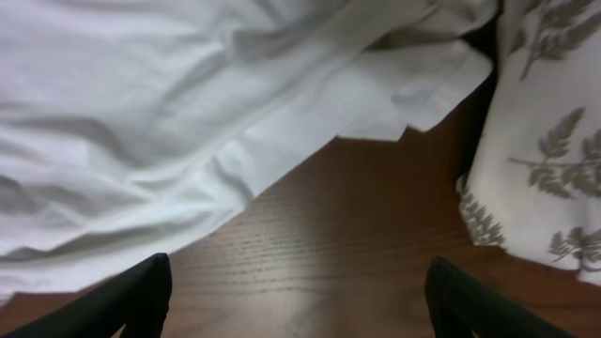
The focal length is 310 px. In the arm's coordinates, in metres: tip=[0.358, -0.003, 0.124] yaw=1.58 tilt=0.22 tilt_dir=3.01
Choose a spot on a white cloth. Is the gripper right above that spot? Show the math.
White cloth: at (174, 98)
Spot straight below the gripper: (293, 176)
Error right in the image ≈ -0.083 m
Error up in the image ≈ 0.057 m
Image right, in the arm's axes = (cos(yaw), sin(yaw)) = (cos(1.58), sin(1.58)) = (-0.009, 1.000)
Image up, in the arm's axes = (-sin(yaw), cos(yaw)) = (-1.000, -0.009)
Move = error right × image right + error up × image up = -0.083 × (-0.009, 1.000) + 0.057 × (-1.000, -0.009) = (-0.056, -0.084) m
Target = tip + move = (0.358, -0.003) + (-0.056, -0.084) = (0.302, -0.087) m
Distance to move = √((-0.056)² + (-0.084)²) = 0.101 m
Lined up (within 0.02 m)? 0.101 ≥ 0.02, so no
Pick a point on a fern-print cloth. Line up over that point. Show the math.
Fern-print cloth: at (531, 201)
Spot straight below the gripper: (293, 176)
Error right in the image ≈ 0.145 m
Error up in the image ≈ -0.004 m
Image right, in the arm's axes = (cos(yaw), sin(yaw)) = (cos(1.58), sin(1.58)) = (-0.009, 1.000)
Image up, in the arm's axes = (-sin(yaw), cos(yaw)) = (-1.000, -0.009)
Move = error right × image right + error up × image up = 0.145 × (-0.009, 1.000) + (-0.004) × (-1.000, -0.009) = (0.003, 0.145) m
Target = tip + move = (0.358, -0.003) + (0.003, 0.145) = (0.361, 0.142) m
Distance to move = √(0.003² + 0.145²) = 0.145 m
Lined up already (within 0.02 m)? 0.145 ≥ 0.02, so no
